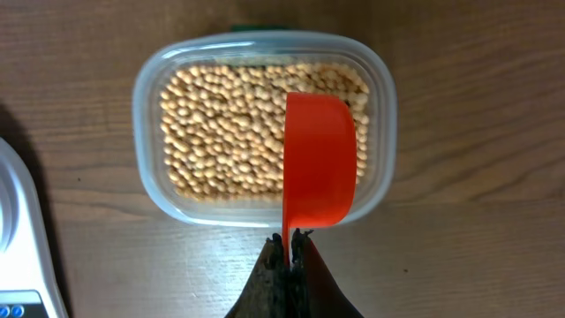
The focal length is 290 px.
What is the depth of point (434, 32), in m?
0.229
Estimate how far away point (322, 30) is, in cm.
23.2
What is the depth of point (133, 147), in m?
0.255
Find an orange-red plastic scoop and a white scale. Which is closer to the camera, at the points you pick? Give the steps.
Orange-red plastic scoop: pixel (320, 146), depth ≈ 9.7 cm
White scale: pixel (30, 296), depth ≈ 26.2 cm
Depths: 9.7 < 26.2
Closer to the camera: orange-red plastic scoop
